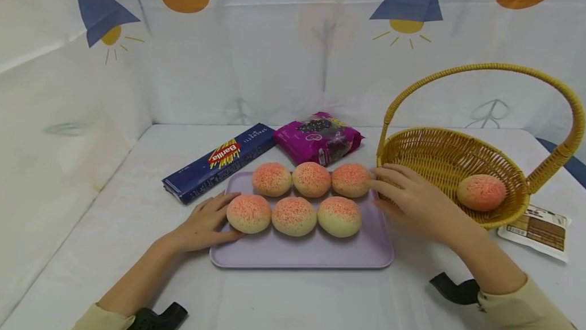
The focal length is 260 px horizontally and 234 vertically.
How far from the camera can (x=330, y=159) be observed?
0.572 m

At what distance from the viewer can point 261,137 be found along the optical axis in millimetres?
612

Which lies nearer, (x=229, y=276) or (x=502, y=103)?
(x=229, y=276)

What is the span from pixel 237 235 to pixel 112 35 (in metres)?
0.489

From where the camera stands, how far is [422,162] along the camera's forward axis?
1.907 feet

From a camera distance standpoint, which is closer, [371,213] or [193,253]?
[193,253]

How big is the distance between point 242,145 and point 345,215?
298 millimetres

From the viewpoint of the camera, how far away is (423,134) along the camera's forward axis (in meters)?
0.564

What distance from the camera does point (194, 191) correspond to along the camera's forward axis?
1.696 feet

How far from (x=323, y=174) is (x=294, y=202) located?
8.6cm

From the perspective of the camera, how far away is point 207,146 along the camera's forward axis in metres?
0.648

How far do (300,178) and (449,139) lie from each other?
344mm

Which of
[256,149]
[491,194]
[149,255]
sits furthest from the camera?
[256,149]

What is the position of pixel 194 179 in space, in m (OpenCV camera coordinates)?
(-0.195, 0.032, 0.522)

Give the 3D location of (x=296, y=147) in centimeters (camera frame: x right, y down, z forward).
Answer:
(0.8, -4.1, 55.8)

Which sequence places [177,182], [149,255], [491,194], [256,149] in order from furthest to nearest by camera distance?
[256,149] > [177,182] > [491,194] > [149,255]

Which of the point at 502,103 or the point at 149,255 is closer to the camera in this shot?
the point at 149,255

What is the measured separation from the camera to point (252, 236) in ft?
1.525

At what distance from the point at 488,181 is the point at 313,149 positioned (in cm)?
31.7

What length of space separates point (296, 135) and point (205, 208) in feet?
0.816

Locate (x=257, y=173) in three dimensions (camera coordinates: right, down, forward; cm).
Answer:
(-6.7, 1.7, 49.1)

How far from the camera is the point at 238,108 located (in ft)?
2.171

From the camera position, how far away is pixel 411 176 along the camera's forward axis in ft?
1.241
